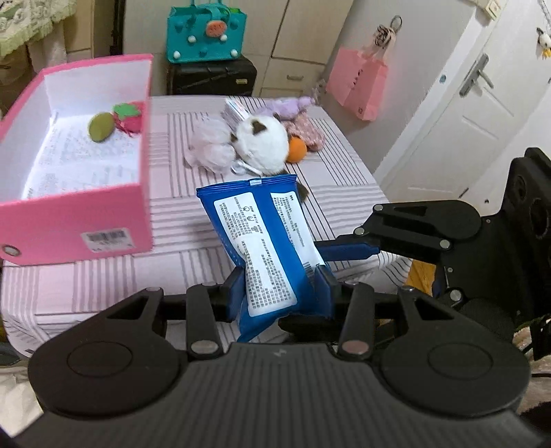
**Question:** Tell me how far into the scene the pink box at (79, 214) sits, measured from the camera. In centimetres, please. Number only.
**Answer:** 16.6

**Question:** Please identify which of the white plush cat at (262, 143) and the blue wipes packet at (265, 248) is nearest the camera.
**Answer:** blue wipes packet

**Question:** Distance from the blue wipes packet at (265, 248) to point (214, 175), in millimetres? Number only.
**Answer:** 216

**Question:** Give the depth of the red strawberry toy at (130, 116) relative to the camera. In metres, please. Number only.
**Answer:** 0.327

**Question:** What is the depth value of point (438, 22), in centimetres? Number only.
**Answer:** 61.4

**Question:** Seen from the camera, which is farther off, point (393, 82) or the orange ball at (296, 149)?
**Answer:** point (393, 82)

